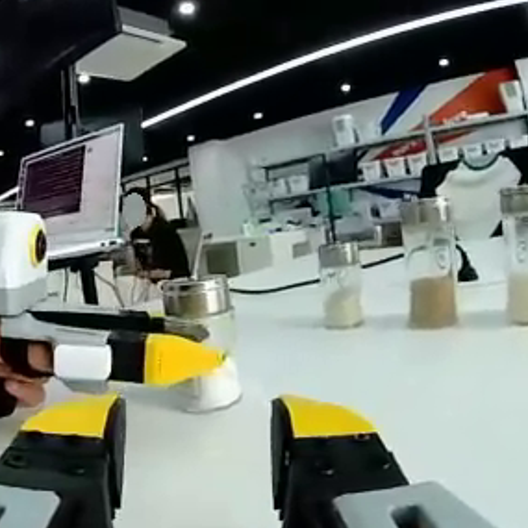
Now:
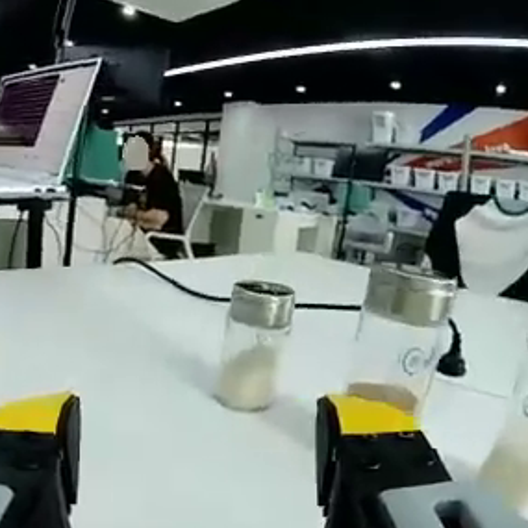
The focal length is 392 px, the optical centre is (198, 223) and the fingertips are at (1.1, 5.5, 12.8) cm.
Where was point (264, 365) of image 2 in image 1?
[353, 291]
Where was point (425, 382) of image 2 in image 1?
[453, 279]
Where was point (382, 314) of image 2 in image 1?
[415, 225]
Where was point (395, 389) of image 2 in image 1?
[437, 280]
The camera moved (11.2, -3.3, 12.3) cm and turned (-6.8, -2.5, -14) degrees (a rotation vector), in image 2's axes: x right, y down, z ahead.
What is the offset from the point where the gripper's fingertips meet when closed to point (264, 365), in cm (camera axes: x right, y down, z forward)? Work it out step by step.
Same point in image 1: (353, 291)
Lens distortion: too large to triangulate
Depth ≈ 24.8 cm
Right of the camera ≈ 4.4 cm
Down from the camera ≈ 9.5 cm
From the fingertips = (right, down, depth) − fingertips = (4.4, 9.5, 24.8) − (1.1, 5.5, 12.8) = (3.3, 4.0, 12.0) cm
Between the fingers? no
